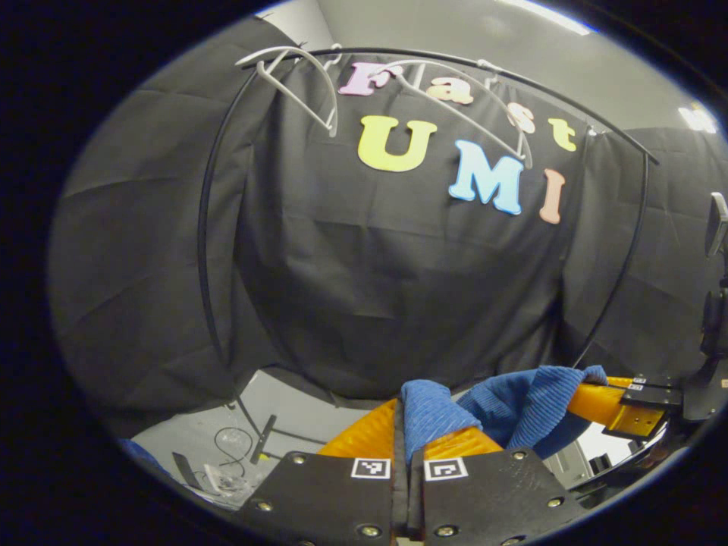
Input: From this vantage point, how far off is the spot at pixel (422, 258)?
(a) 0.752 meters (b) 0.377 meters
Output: a
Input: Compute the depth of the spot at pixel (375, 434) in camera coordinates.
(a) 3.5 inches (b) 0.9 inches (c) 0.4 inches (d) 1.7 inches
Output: a
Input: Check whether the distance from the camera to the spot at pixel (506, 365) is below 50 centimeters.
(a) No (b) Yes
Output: a
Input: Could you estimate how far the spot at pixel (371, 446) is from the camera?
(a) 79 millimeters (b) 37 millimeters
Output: a
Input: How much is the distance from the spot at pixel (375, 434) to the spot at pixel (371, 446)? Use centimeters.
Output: 1.1 centimeters
